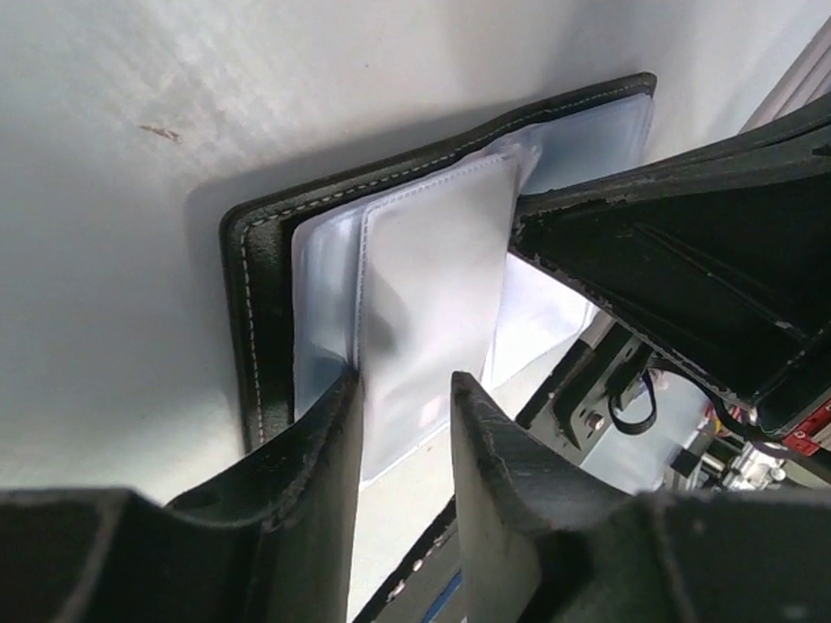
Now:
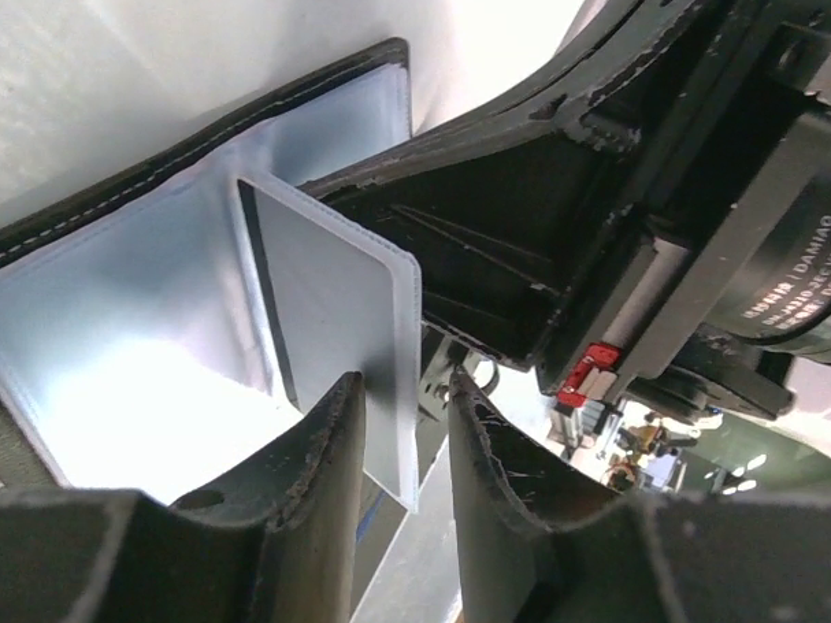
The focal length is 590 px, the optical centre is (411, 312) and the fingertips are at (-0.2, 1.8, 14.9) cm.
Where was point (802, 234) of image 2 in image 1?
out of view
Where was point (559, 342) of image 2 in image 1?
[794, 385]
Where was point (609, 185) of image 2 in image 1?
out of view
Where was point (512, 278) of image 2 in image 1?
[753, 312]
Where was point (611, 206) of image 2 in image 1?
out of view
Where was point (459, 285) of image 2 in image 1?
[687, 311]
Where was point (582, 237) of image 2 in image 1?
out of view
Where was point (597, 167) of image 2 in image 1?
out of view
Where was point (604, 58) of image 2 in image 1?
out of view
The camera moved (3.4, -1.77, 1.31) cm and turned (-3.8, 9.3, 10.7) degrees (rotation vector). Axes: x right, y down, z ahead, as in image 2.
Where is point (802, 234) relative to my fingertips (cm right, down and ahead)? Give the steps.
In image 1: out of view, so can't triangulate
Depth by eye ~ 13.2 cm
Right of the camera ~ 8.9 cm
Down from the camera ~ -1.8 cm
From the fingertips = (right, down, depth) - fingertips = (8.9, -1.8, 13.2) - (-0.2, 1.8, 14.9) = (9.1, -3.6, -1.7) cm
Is that point where the fingertips would close? no
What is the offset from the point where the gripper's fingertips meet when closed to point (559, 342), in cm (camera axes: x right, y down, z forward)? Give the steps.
In image 1: (794, 385)
Lens distortion: small
Without the rotation = (794, 385) rotated by (3.8, -9.3, -10.7) degrees = (672, 284)
Disparity in x = 672 - 559 = 113 px
Pixels from centre = 672 - 411 = 261 px
Depth = (focal length * move right - pixels from centre * move ahead) / disparity = (590 * 3.4 - 261 * 1.31) / 113 = (2006 - 341.91) / 113 = 1664.09 / 113 = 14.7 cm
Right of the camera = (x - centre x) * depth / focal length = (559 - 411) * 14.7 / 590 = 3.7 cm
Down from the camera = (y - centre y) * depth / focal length = (342 - 312) * 14.7 / 590 = 0.7 cm
From the fingertips = (right, down, depth) - fingertips = (3.7, 0.7, 14.7) - (-0.2, 1.8, 14.9) = (3.9, -1.1, -0.2) cm
Is that point where the fingertips would close? maybe
